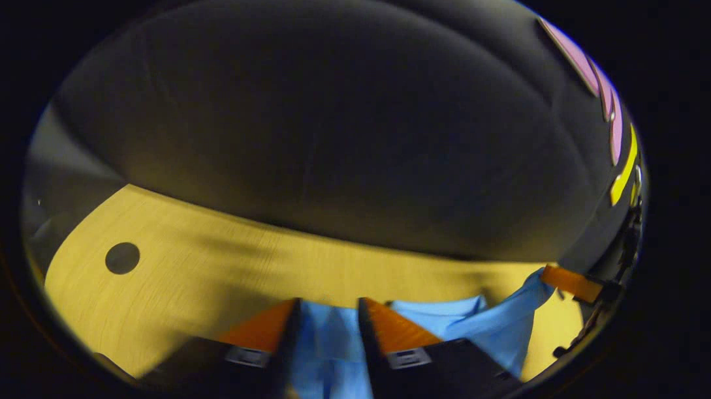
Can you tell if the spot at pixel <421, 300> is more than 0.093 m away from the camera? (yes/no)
Yes
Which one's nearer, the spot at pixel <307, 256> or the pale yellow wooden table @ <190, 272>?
pale yellow wooden table @ <190, 272>
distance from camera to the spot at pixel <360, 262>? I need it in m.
0.257
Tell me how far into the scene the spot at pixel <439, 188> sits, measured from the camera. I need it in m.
0.177
